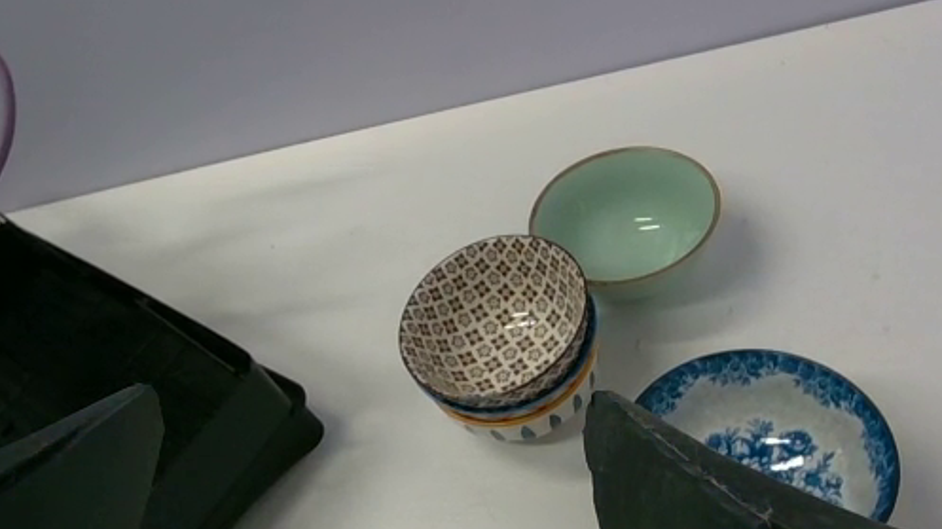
Counting pixel columns from the left edge, does the blue-and-white bowl @ 778,412 come after the middle column?
Yes.
If this photo were flipped top-to-bottom, on which side would the blue-and-white bowl @ 778,412 appear, right or left?
Right.
